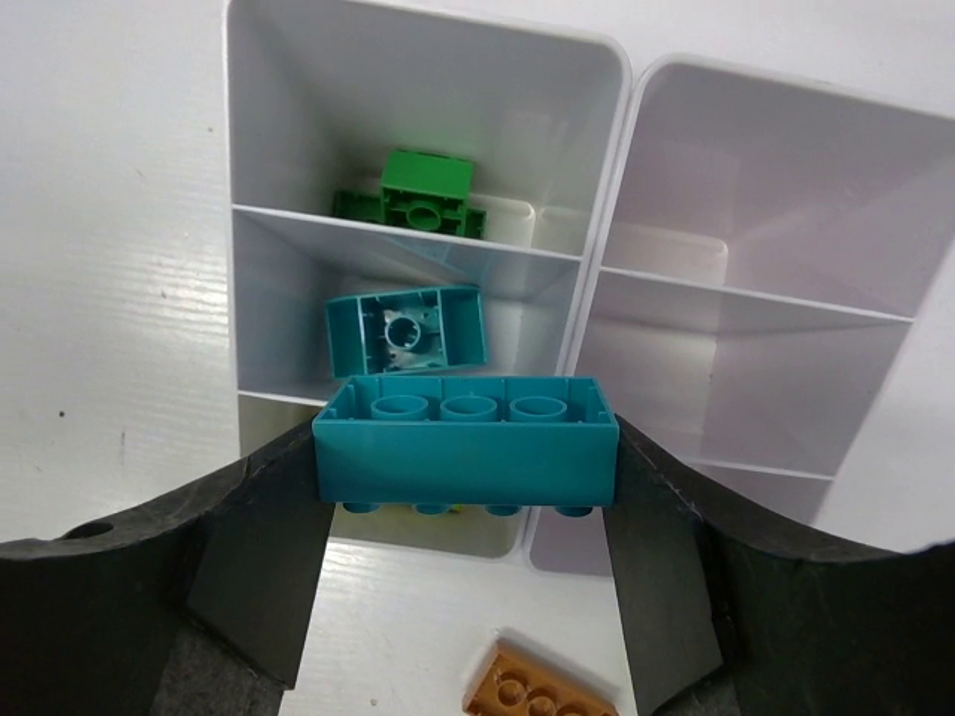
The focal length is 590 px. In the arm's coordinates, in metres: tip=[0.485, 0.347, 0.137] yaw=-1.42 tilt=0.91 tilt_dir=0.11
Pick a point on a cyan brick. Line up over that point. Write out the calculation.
Cyan brick: at (467, 440)
Where the gripper would land: (468, 427)
Gap right in the image ~ 0.000 m
Gap up in the image ~ 0.000 m
Image right, in the arm's axes = (cos(yaw), sin(yaw)) = (cos(-1.42), sin(-1.42)) = (0.150, -0.989)
Image up, in the arm's axes = (-sin(yaw), cos(yaw)) = (0.989, 0.150)
Move = gap right * image right + gap up * image up = 0.000 * (0.150, -0.989) + 0.000 * (0.989, 0.150) = (0.000, 0.000) m
New position = tip + move = (0.485, 0.347) + (0.000, 0.000) = (0.485, 0.347) m
Length of the move = sqrt(0.000**2 + 0.000**2) = 0.000 m
Lined up before the move (within 0.02 m)? 0.000 < 0.02, so yes
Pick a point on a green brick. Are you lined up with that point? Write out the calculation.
Green brick: at (415, 194)
Where the gripper would land: (468, 427)
Gap right in the image ~ -0.019 m
Gap up in the image ~ 0.079 m
Image right, in the arm's axes = (cos(yaw), sin(yaw)) = (cos(-1.42), sin(-1.42)) = (0.150, -0.989)
Image up, in the arm's axes = (-sin(yaw), cos(yaw)) = (0.989, 0.150)
Move = gap right * image right + gap up * image up = -0.019 * (0.150, -0.989) + 0.079 * (0.989, 0.150) = (0.075, 0.031) m
New position = tip + move = (0.485, 0.347) + (0.075, 0.031) = (0.560, 0.378) m
Length of the move = sqrt(0.075**2 + 0.031**2) = 0.081 m
Lined up (within 0.02 m)? 0.081 >= 0.02, so no
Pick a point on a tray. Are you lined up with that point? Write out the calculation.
Tray: at (776, 224)
Where the gripper would land: (468, 427)
Gap right in the image ~ 0.121 m
Gap up in the image ~ 0.072 m
Image right, in the arm's axes = (cos(yaw), sin(yaw)) = (cos(-1.42), sin(-1.42)) = (0.150, -0.989)
Image up, in the arm's axes = (-sin(yaw), cos(yaw)) = (0.989, 0.150)
Move = gap right * image right + gap up * image up = 0.121 * (0.150, -0.989) + 0.072 * (0.989, 0.150) = (0.089, -0.109) m
New position = tip + move = (0.485, 0.347) + (0.089, -0.109) = (0.574, 0.238) m
Length of the move = sqrt(0.089**2 + (-0.109)**2) = 0.141 m
Lined up (within 0.02 m)? 0.141 >= 0.02, so no
